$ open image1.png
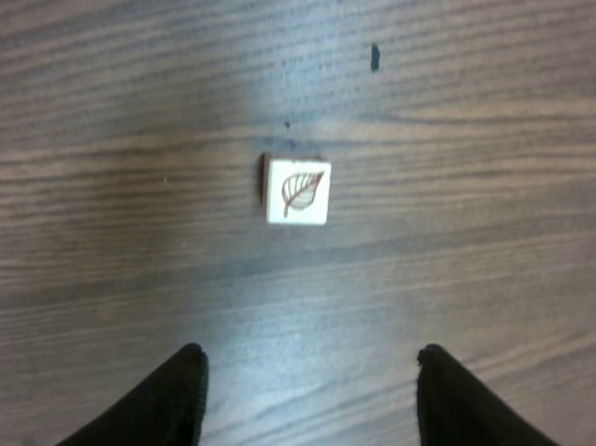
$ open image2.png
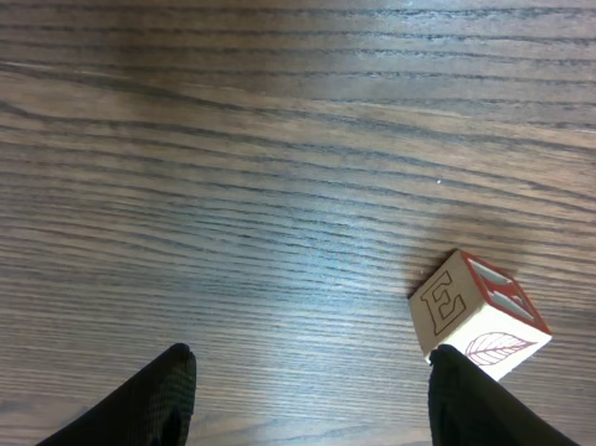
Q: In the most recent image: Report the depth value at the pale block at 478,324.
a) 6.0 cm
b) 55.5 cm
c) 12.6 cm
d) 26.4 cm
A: c
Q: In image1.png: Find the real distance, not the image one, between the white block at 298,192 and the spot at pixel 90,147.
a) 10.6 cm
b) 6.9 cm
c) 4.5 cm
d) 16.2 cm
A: a
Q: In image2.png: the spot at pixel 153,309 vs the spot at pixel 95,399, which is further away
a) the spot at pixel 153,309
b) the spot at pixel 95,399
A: b
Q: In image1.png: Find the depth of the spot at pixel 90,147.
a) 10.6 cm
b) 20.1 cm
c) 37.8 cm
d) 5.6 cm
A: b
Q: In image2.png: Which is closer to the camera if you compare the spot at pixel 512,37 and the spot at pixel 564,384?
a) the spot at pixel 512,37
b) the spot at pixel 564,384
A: a
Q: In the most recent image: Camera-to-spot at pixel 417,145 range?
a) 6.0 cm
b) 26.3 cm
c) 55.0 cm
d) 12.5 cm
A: d
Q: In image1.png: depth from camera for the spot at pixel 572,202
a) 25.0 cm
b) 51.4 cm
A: a
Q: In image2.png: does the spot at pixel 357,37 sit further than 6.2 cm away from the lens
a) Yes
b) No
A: a
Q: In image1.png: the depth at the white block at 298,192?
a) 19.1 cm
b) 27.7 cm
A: a
